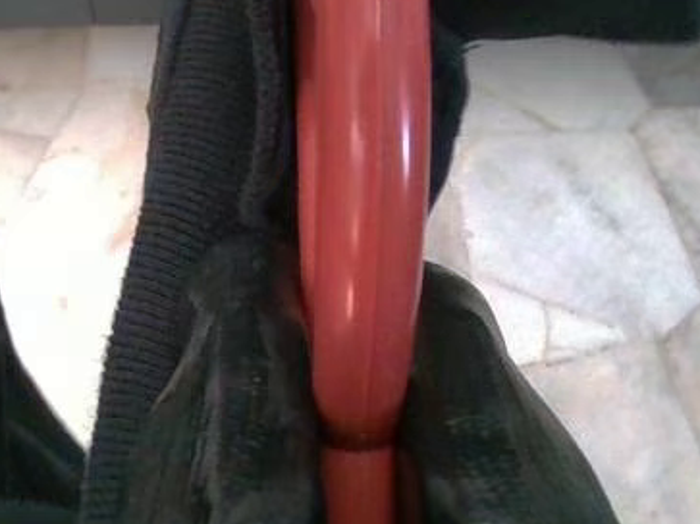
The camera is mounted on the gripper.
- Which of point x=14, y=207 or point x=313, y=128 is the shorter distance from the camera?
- Between point x=14, y=207 and point x=313, y=128, the one closer to the camera is point x=313, y=128.
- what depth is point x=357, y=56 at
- The estimated depth of point x=357, y=56 from the camera is 6.5 centimetres.
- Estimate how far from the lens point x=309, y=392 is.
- The estimated depth of point x=309, y=392 from the camera is 6.7 centimetres.
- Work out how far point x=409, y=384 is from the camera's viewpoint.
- From the look of it, point x=409, y=384 is 7.0 centimetres from the camera.
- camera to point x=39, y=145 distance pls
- The camera sees point x=39, y=145 at a depth of 105.4 centimetres.
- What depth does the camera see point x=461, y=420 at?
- From the look of it, point x=461, y=420 is 6.6 centimetres from the camera.
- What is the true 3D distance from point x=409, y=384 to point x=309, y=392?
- Going straight from point x=409, y=384 to point x=309, y=392 covers 0.9 centimetres.
